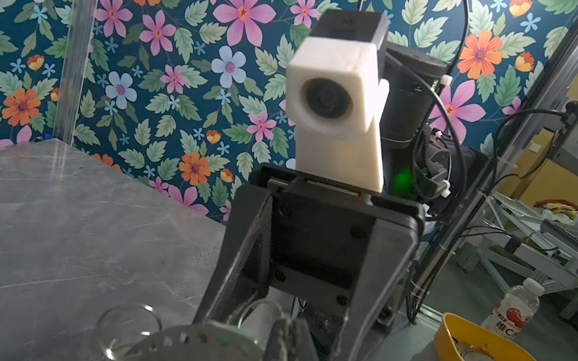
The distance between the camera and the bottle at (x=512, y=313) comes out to seven hundred forty-five millimetres.
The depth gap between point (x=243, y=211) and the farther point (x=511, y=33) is four hundred seventeen millimetres.
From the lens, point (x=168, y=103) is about seven hundred sixty-three millimetres away.
